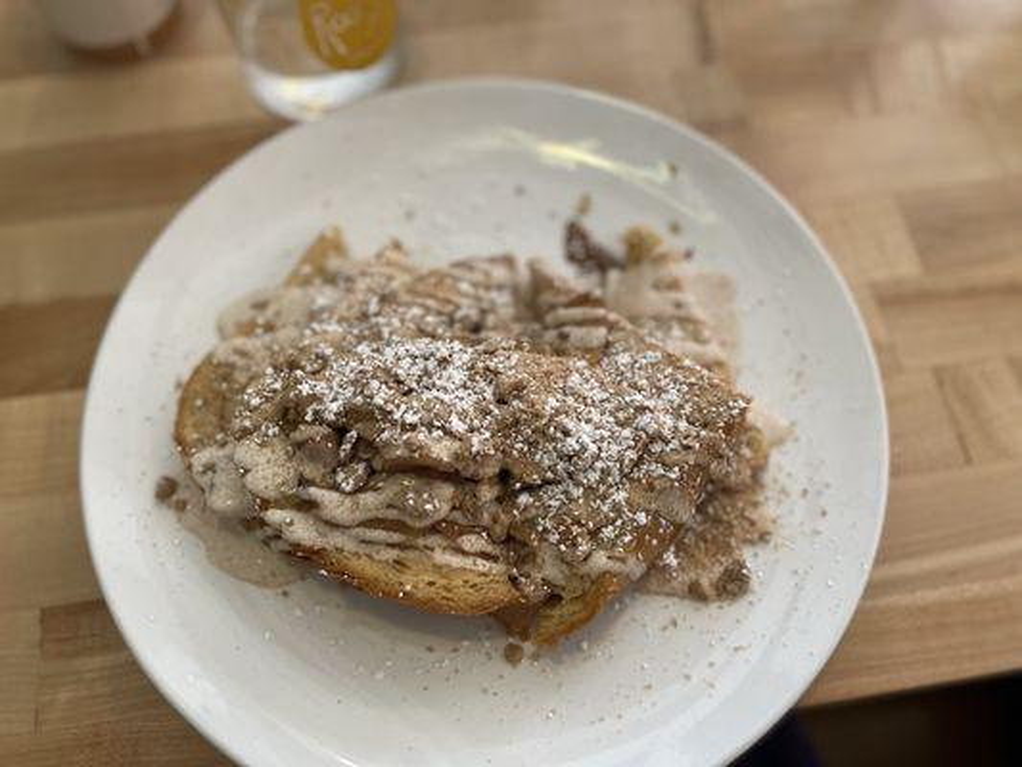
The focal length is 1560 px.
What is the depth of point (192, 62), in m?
0.680
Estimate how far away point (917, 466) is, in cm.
56.8
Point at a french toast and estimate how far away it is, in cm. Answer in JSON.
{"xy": [463, 432], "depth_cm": 50.1}
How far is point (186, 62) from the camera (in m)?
0.680
